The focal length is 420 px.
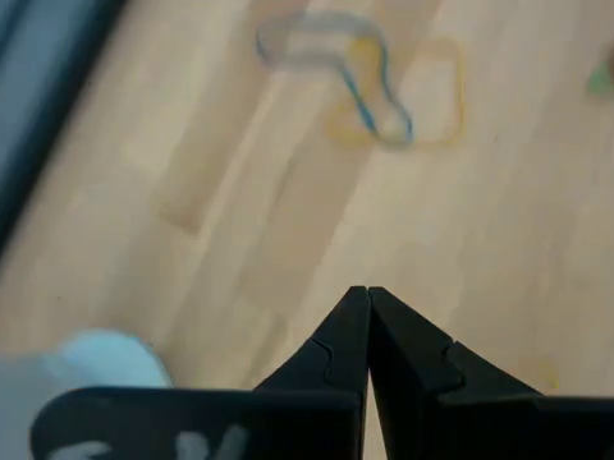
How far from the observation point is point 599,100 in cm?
26.7

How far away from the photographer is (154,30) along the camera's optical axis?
34.3cm

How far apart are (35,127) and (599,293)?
425 millimetres

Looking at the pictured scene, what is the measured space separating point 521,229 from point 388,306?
0.21 meters

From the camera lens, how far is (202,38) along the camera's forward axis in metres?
0.33

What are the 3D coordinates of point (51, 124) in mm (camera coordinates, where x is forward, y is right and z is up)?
(336, -205, 85)

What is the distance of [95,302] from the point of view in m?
0.31

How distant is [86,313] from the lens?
0.31 metres

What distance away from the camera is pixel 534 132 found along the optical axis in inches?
10.71

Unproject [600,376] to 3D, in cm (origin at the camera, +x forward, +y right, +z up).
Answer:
(24.2, 17.7, -8.8)

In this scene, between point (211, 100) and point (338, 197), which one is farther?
point (211, 100)

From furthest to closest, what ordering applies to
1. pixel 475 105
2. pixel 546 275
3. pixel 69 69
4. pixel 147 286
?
pixel 69 69, pixel 147 286, pixel 475 105, pixel 546 275

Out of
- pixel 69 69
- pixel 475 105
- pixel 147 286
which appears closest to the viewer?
pixel 475 105

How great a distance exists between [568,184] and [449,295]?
4.15 inches

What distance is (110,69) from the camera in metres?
0.34

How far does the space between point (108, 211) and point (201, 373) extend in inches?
5.72

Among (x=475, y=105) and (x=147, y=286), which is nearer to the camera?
(x=475, y=105)

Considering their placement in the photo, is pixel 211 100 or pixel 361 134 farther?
pixel 211 100

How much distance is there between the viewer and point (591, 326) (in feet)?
0.81

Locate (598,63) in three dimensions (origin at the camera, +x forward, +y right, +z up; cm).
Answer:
(27.0, 19.4, 11.1)

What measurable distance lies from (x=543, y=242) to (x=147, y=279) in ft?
0.90

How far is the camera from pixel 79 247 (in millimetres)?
325

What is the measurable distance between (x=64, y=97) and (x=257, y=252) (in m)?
0.21
